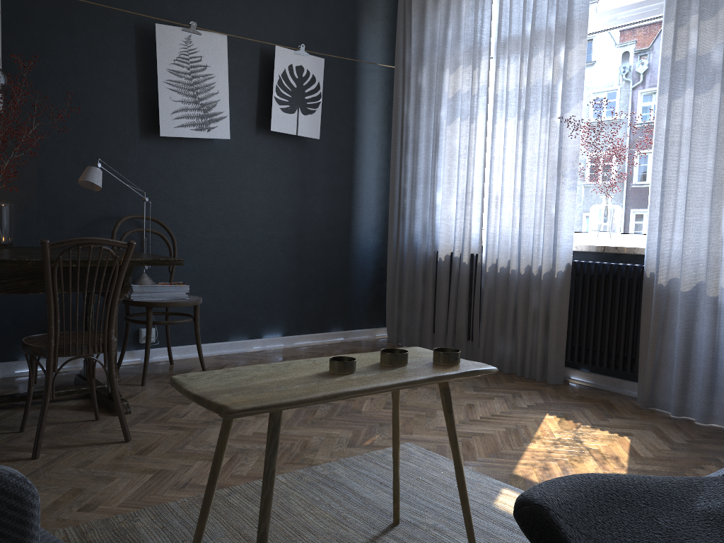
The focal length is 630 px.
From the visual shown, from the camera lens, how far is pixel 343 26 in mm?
4677

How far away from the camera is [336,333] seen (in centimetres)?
485

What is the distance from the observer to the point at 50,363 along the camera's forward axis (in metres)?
2.32

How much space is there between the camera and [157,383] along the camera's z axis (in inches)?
135

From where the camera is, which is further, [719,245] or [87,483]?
[719,245]

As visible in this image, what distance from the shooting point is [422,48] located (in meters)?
4.58

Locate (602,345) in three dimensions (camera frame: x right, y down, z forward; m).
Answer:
(1.37, 0.36, 3.56)

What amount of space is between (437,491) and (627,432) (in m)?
1.21

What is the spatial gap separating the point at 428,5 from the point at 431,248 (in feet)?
5.79

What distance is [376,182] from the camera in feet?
16.4

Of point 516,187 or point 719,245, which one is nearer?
point 719,245

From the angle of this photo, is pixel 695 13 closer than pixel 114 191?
Yes

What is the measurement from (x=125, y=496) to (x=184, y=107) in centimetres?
260

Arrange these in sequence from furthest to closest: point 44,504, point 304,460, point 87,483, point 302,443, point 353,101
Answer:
point 353,101 > point 302,443 > point 304,460 > point 87,483 > point 44,504

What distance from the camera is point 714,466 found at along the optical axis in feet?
8.09

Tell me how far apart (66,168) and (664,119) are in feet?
10.7

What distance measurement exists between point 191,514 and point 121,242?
1031 millimetres

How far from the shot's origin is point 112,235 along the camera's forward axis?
3598 mm

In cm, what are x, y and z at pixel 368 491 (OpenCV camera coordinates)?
(2, 71, 211)

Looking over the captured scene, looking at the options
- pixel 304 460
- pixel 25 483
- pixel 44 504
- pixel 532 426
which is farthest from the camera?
pixel 532 426

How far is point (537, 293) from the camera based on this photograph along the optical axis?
12.5ft

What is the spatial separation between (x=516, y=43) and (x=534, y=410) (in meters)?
2.24

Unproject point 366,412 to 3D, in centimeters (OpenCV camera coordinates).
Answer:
(2, 63, 303)
